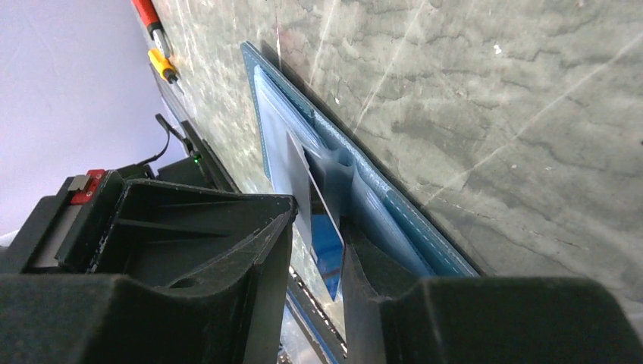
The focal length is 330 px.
How far into the scene is pixel (x=348, y=255), counting from the camera?
A: 0.060 metres
B: 0.099 metres
C: 0.036 metres
Answer: B
How far off is pixel (x=92, y=176) from pixel (x=348, y=255)?
A: 0.262 metres
B: 0.124 metres
Answer: B
I'm trying to tell which is farther from the camera, pixel (x=510, y=199) or pixel (x=472, y=324).
A: pixel (x=472, y=324)
B: pixel (x=510, y=199)
Answer: B
Kindly provide the distance between pixel (x=52, y=161) and pixel (x=472, y=324).
A: 0.787 metres
B: 0.523 metres
Answer: A
Which is closer to the camera if you compare pixel (x=92, y=176) and pixel (x=52, y=161)?
A: pixel (x=52, y=161)
B: pixel (x=92, y=176)
Answer: B
